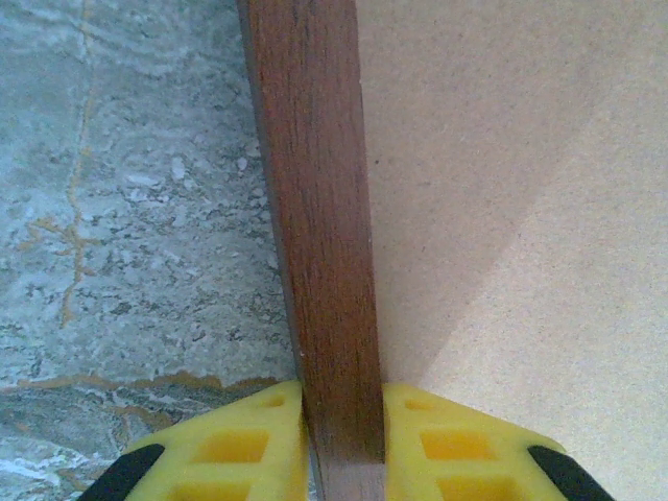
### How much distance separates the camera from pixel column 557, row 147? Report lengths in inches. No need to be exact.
4 in

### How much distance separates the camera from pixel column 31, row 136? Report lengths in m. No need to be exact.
0.06 m

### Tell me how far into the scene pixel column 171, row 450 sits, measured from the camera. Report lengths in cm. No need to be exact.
6 cm

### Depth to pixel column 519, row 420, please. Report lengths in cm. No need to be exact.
11 cm

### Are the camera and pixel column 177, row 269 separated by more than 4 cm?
yes

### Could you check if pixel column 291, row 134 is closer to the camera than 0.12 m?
yes

